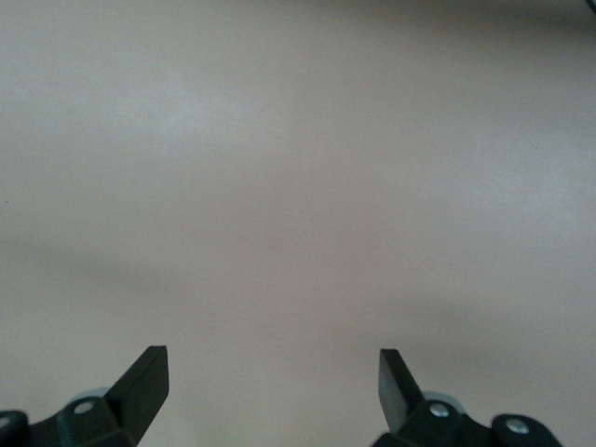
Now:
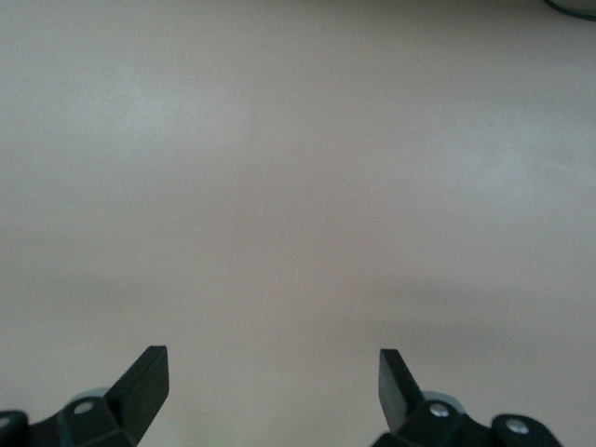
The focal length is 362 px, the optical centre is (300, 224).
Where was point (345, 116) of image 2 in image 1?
[387, 129]
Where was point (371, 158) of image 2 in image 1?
[409, 173]
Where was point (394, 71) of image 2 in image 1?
[440, 86]
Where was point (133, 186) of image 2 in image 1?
[170, 184]
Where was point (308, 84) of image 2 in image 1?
[352, 94]
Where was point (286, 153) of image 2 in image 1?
[324, 162]
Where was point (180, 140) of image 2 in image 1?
[220, 142]
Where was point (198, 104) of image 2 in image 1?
[241, 108]
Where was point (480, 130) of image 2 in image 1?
[524, 152]
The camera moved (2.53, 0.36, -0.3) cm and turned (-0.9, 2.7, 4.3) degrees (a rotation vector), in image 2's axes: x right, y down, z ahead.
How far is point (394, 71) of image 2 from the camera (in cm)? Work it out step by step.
Match in image 1: (440, 86)
Lens distortion: small
Corrected for the turn = (440, 86) rotated by (0.9, -2.7, -4.3) degrees = (411, 72)
Disparity in x = 411 - 394 = 17 px
Pixels from centre = 411 - 300 = 111 px
Depth = (focal length * move right - pixels from centre * move ahead) / disparity = (362 * 2.53 - 111 * (-0.3)) / 17 = (915.86 - (-33.3)) / 17 = 949.16 / 17 = 55.8 cm
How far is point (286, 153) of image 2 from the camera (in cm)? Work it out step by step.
Match in image 1: (324, 162)
Lens distortion: small
Corrected for the turn = (324, 162) rotated by (0.9, -2.7, -4.3) degrees = (302, 155)
Disparity in x = 302 - 286 = 16 px
Pixels from centre = 302 - 300 = 2 px
Depth = (focal length * move right - pixels from centre * move ahead) / disparity = (362 * 2.53 - 2 * (-0.3)) / 16 = (915.86 - (-0.6)) / 16 = 916.46 / 16 = 57.3 cm
